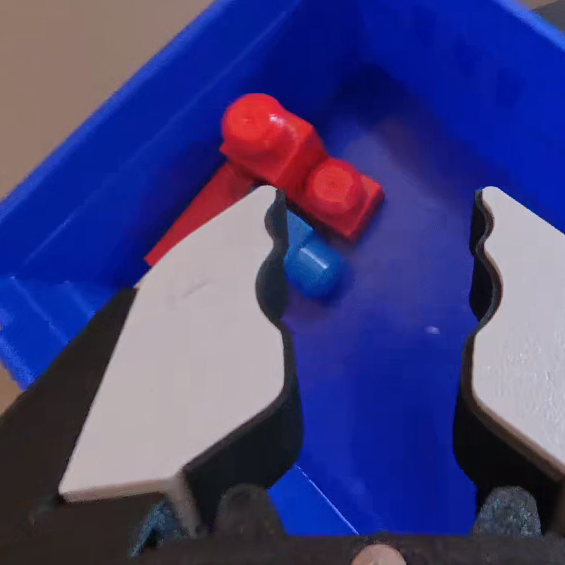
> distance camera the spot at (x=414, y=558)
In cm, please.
5.3 cm
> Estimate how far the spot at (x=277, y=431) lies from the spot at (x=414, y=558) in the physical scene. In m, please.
0.027 m
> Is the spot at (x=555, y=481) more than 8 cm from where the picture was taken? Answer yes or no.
no
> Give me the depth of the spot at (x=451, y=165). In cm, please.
25.9 cm
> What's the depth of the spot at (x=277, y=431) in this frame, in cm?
7.6 cm
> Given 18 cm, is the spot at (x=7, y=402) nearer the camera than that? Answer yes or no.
no
